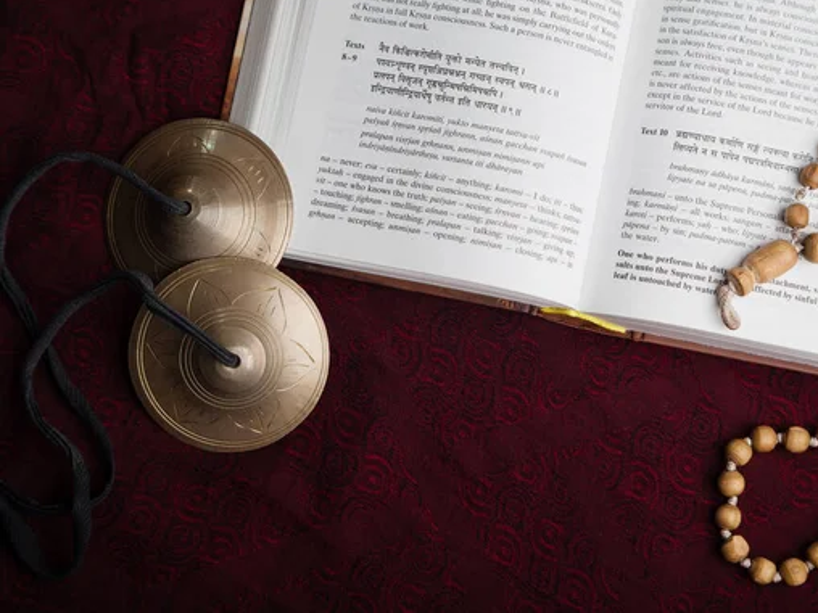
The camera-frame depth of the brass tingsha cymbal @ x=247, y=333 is 54.0 cm.
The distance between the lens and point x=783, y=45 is 55.3 cm.
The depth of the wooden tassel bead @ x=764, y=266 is 54.2 cm.
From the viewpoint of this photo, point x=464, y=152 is 54.9 cm away.
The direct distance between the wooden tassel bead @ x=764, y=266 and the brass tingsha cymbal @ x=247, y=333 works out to 19.6 cm.
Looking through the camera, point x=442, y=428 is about 56.3 cm away.
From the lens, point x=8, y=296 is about 55.3 cm away.
